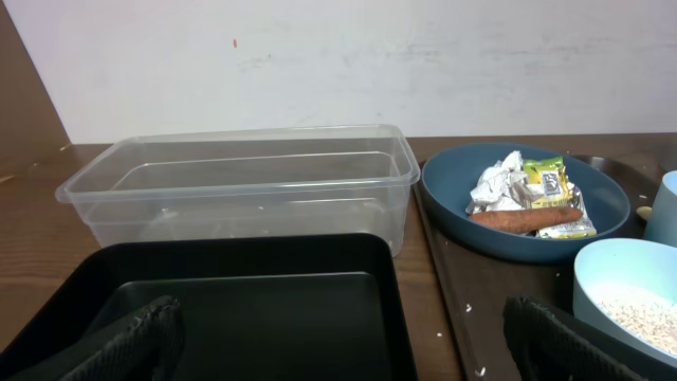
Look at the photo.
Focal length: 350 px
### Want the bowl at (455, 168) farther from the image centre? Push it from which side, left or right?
left

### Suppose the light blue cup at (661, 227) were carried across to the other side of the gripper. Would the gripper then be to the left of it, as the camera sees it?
no

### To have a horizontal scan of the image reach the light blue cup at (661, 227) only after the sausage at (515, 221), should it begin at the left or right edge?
left

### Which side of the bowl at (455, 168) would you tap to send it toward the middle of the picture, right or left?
right

